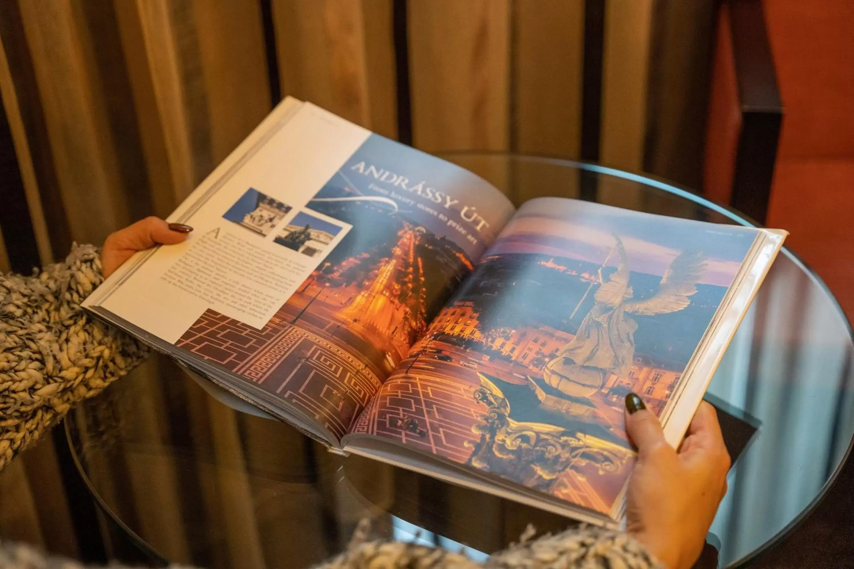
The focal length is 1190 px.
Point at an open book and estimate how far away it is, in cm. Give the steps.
Position in the image: (439, 308)
Endpoints: (126, 262), (716, 364)
Size in pixels = sqrt((716 - 126)**2 + (364 - 262)**2) = 599 px
Physical size ~ 46.0 cm
Depth = focal length * physical size / size in pixels = 1190 * 46.0 / 599 = 91.4 cm
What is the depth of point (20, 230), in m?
1.273
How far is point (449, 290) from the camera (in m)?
0.959
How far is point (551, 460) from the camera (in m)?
0.812
